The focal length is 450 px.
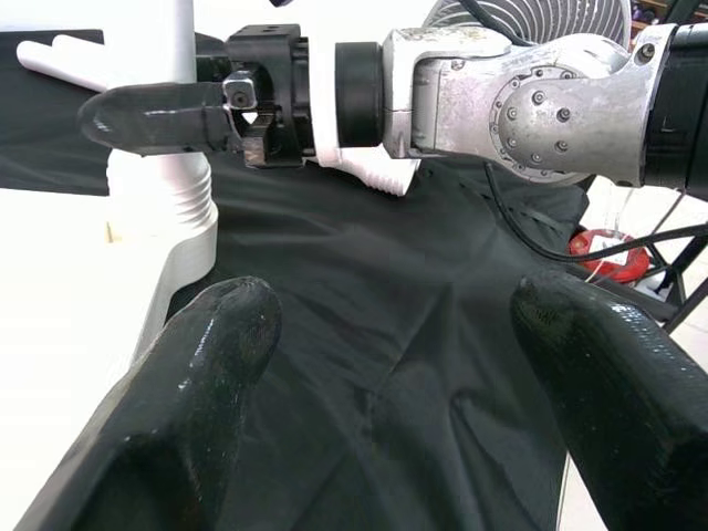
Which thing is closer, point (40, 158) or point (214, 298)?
point (214, 298)

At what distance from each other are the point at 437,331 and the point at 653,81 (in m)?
0.177

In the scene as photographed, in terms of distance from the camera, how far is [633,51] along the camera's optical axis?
0.161 m

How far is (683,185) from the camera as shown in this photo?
167mm

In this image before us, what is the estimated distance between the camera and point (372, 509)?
0.646 feet

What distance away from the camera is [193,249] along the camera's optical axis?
259mm

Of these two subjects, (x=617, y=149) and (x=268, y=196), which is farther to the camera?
(x=268, y=196)

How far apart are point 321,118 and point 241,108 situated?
32 millimetres

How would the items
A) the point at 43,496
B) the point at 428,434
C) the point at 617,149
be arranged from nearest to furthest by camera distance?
the point at 43,496
the point at 617,149
the point at 428,434

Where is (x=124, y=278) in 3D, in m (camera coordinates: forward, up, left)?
(0.230, -0.007, 0.120)

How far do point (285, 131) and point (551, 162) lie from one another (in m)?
0.111

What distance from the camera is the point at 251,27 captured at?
197 millimetres

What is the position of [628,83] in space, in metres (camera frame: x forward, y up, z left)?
(0.158, 0.065, -0.096)

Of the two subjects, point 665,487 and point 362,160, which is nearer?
point 665,487

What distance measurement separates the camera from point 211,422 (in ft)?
0.210

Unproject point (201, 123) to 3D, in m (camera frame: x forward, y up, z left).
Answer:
(0.183, 0.058, 0.064)

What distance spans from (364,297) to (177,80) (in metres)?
0.165

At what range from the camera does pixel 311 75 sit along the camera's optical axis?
18.3 cm

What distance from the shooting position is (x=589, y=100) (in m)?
0.164

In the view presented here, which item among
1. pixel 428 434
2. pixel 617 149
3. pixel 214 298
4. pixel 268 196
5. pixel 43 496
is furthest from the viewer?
pixel 268 196

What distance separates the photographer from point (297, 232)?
32.8 centimetres

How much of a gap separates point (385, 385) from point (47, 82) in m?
0.382

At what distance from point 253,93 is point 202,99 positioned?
22mm
